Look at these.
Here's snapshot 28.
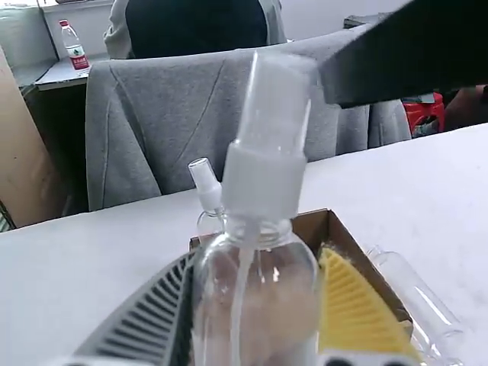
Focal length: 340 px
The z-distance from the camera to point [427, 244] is 372 mm.
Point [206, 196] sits 322 mm from the camera.
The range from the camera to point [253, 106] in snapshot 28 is 120 mm.
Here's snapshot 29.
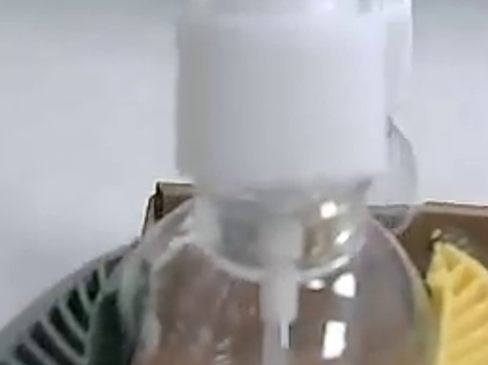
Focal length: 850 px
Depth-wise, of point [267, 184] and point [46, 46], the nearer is point [267, 184].
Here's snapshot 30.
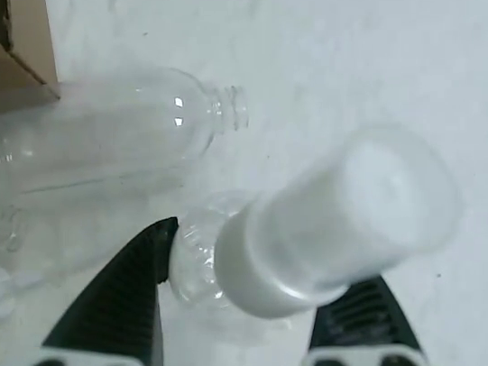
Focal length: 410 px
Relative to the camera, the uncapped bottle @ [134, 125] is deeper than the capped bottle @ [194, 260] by 80 mm.
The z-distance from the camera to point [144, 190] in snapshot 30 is 196 mm.
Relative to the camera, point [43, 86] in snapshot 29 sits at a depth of 349 mm.
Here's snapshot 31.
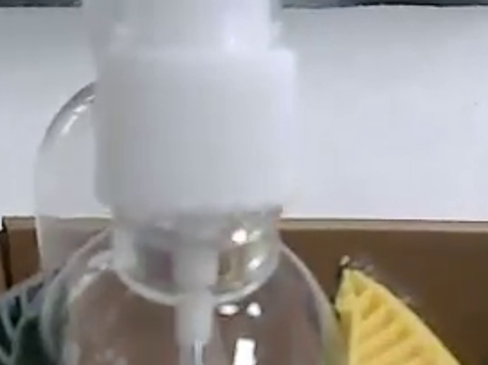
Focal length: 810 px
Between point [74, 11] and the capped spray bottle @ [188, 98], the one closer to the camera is the capped spray bottle @ [188, 98].
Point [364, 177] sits 313 mm from the camera.
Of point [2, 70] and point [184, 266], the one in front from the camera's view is point [184, 266].
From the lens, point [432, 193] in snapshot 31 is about 308 mm away.
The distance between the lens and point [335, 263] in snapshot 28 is 134 mm.
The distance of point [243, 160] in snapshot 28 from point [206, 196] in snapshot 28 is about 204 mm.
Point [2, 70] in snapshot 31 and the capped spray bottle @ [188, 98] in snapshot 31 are 280 mm apart.
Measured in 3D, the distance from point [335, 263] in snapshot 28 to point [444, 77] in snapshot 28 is 82 mm.
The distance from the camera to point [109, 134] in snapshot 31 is 102 mm.
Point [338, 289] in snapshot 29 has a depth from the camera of 105 mm.
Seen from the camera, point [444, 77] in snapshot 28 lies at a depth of 73 mm.
